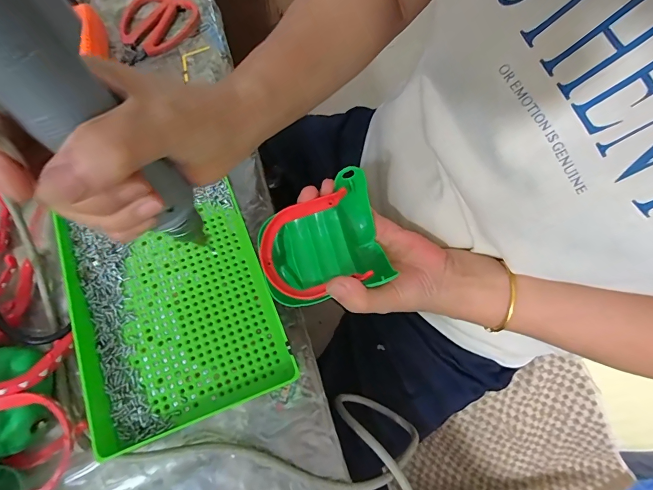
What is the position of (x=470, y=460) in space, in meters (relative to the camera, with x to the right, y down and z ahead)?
(0.214, 0.320, 0.536)

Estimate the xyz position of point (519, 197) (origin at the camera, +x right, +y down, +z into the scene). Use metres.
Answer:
(0.122, -0.030, 0.228)

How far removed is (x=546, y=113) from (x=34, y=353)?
1.277 feet

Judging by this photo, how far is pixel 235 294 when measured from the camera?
31.5 cm

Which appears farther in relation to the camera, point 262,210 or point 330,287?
point 262,210

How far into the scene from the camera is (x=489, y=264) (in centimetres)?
30.2

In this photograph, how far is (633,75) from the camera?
0.172 m

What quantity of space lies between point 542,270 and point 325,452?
21.6 centimetres

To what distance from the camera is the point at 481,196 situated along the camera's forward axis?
0.848 ft

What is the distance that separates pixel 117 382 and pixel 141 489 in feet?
0.266

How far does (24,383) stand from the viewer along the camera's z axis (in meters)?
0.259

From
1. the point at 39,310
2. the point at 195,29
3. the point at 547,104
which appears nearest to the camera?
the point at 547,104

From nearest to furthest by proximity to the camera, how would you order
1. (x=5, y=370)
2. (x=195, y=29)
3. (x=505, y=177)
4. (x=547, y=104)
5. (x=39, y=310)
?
(x=547, y=104) < (x=505, y=177) < (x=5, y=370) < (x=39, y=310) < (x=195, y=29)

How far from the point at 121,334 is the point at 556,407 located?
1.809ft

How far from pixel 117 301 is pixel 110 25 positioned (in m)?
0.365

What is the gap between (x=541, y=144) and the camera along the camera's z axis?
205 millimetres

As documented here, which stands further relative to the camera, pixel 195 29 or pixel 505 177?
pixel 195 29

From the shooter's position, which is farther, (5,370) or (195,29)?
(195,29)

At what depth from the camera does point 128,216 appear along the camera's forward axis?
16.8 centimetres

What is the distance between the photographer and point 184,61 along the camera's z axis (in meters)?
0.423

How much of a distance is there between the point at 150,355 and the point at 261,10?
2.796 feet

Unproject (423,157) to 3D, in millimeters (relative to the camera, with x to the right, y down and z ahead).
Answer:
(89, -81, 331)

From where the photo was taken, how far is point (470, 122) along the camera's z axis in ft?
0.772
